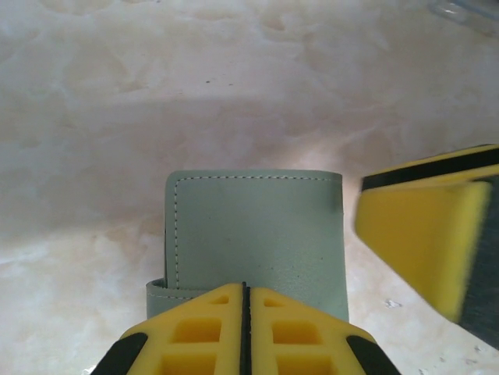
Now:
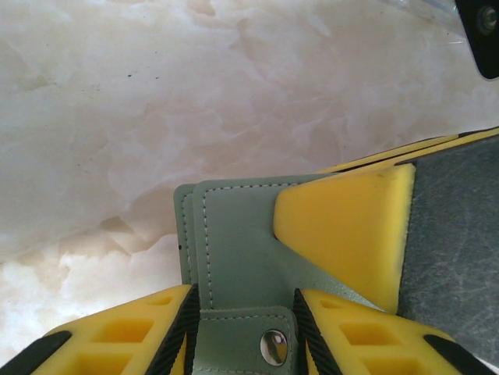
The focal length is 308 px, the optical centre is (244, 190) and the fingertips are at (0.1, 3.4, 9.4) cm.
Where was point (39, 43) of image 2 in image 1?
[137, 53]
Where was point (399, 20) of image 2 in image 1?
[457, 35]
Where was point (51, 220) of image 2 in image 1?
[136, 204]
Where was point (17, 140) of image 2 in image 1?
[115, 133]
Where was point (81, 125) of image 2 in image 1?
[166, 123]
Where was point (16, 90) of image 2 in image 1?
[117, 92]
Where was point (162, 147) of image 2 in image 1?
[231, 145]
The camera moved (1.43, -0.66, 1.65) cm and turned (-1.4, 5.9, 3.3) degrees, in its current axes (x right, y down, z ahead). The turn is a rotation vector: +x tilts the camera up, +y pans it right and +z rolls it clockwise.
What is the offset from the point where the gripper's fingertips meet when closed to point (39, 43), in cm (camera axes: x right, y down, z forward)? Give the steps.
Match in image 1: (137, 53)
Lens distortion: small
With the camera's turn undone = (137, 53) rotated by (1.4, -5.9, -3.3) degrees = (90, 45)
Disparity in x = 90 - 39 = 51 px
Pixels from centre = 90 - 244 = -154 px
Depth = (focal length × move right - pixels from centre × move ahead) / disparity = (308 × 1.43 - (-154) × 1.65) / 51 = (440.44 - (-254.1)) / 51 = 694.54 / 51 = 13.6 cm
Right of the camera ≈ -9.2 cm
Down from the camera ≈ -6.6 cm
From the fingertips = (right, down, depth) - fingertips = (-9.2, -6.6, 13.6) - (0.1, 3.4, 9.4) = (-9.3, -10.0, 4.2) cm
Between the fingers? no
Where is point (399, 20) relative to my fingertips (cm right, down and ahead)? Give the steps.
Match in image 1: (457, 35)
Lens distortion: small
With the camera's turn undone = (457, 35) rotated by (1.4, -5.9, -3.3) degrees = (407, 25)
Disparity in x = 407 - 399 = 8 px, too small to triangulate
Depth ≈ 19.6 cm
Right of the camera ≈ 10.0 cm
Down from the camera ≈ -10.9 cm
From the fingertips = (right, down, depth) - fingertips = (10.0, -10.9, 19.6) - (0.1, 3.4, 9.4) = (9.9, -14.3, 10.2) cm
Between the fingers? no
